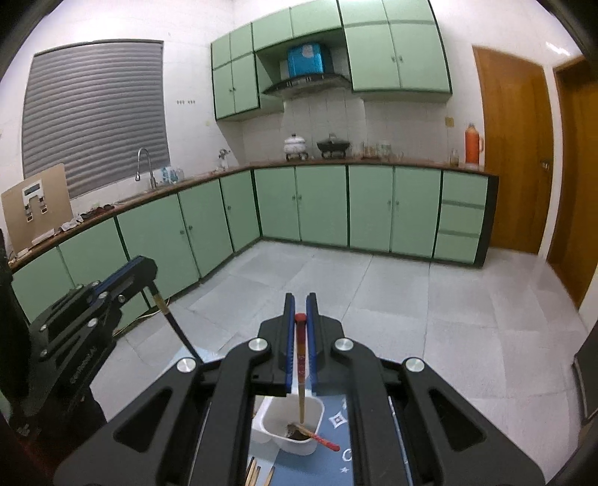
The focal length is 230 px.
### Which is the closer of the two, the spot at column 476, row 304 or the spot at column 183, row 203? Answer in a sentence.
The spot at column 476, row 304 is closest.

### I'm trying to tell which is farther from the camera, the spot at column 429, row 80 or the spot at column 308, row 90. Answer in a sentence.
It would be the spot at column 308, row 90.

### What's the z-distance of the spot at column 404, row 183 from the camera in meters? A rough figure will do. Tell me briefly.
Roughly 1.5 m.

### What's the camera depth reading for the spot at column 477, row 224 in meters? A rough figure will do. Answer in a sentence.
Its depth is about 1.3 m.

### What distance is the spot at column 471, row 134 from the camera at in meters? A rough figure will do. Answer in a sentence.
I'd estimate 1.2 m.

